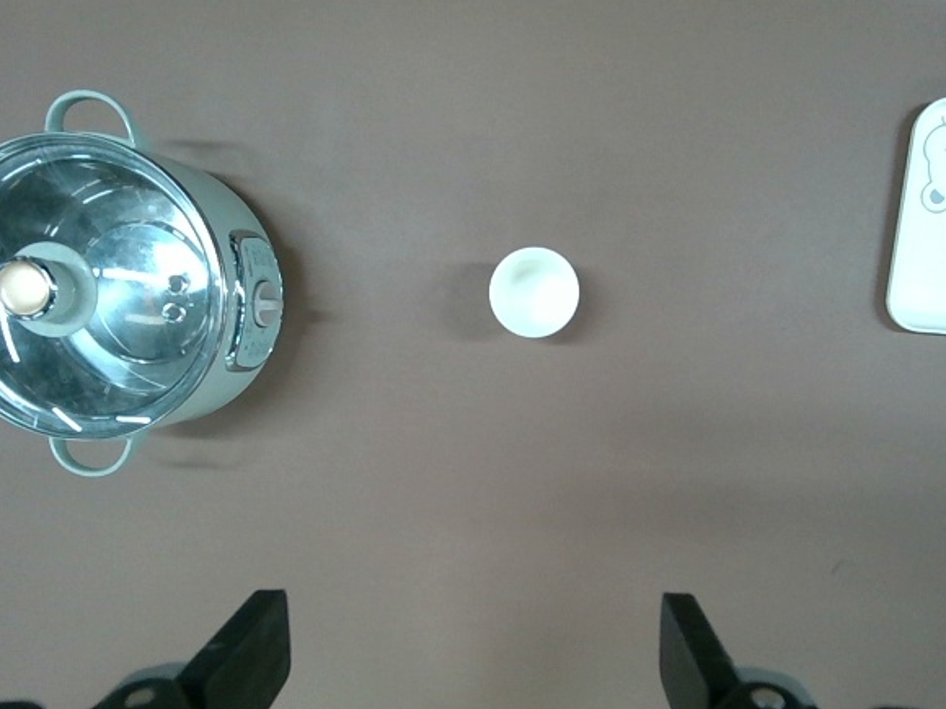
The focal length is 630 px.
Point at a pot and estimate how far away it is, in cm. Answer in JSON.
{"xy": [118, 308], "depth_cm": 57.1}
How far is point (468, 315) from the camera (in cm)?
63.0
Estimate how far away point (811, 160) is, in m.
0.61
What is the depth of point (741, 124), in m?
0.61
